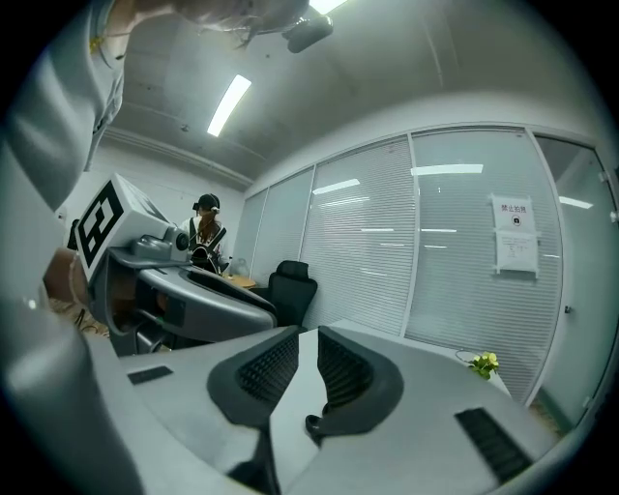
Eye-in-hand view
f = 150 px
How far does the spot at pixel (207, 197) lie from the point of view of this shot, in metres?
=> Estimated at 0.93 m.
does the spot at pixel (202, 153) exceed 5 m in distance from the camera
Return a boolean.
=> false
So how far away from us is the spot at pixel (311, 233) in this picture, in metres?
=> Its depth is about 1.49 m.
